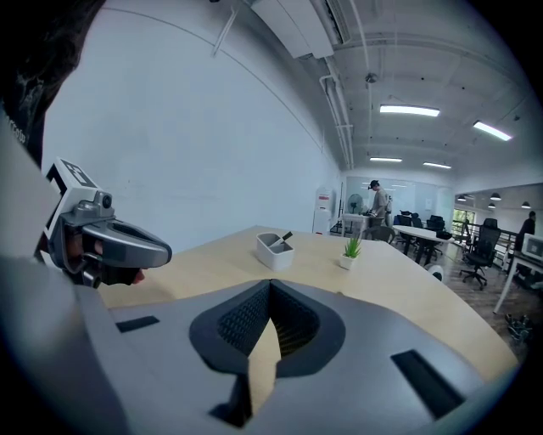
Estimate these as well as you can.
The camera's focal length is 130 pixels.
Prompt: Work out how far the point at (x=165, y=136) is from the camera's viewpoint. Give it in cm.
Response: 47.6cm.

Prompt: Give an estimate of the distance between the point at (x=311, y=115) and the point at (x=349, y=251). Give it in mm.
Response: 2681mm.

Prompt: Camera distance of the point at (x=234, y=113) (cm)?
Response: 78.6cm.

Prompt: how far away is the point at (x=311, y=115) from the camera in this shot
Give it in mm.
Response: 2032mm.

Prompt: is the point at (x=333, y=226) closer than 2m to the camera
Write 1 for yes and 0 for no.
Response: 0

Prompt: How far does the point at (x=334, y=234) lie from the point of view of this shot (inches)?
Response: 158.1in.

